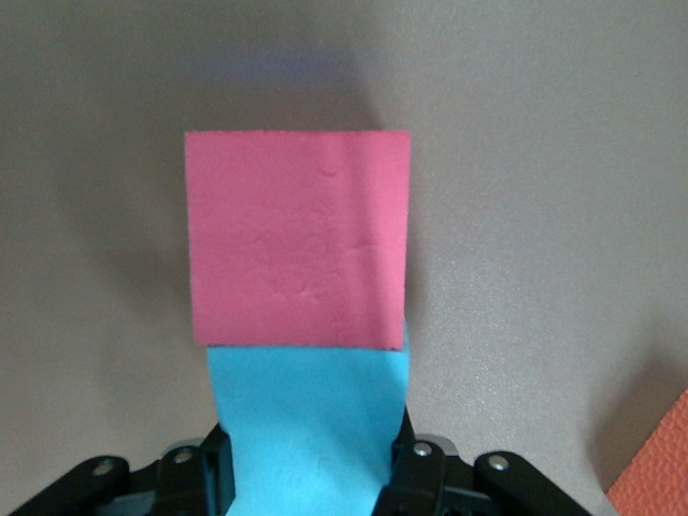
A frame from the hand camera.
Depth estimate for the light blue cube at (306, 414), please. In cm, please. 11.5 centimetres.
How far away does the red cube at (298, 237) sit from the point where this was shot? In cm, please. 10.4 centimetres.
If I drew a straight line from the spot at (520, 244) to the red cube at (298, 237), how long would it be? In cm, please. 10.4 centimetres.
Tell me the distance from the viewpoint to the spot at (561, 469). In cm, please. 18.2 centimetres.
Where along the depth axis is the spot at (554, 59), counting from the camera? In cm, please. 15.5 centimetres.
Camera distance of the spot at (230, 68)? In cm, please. 16.3 centimetres.
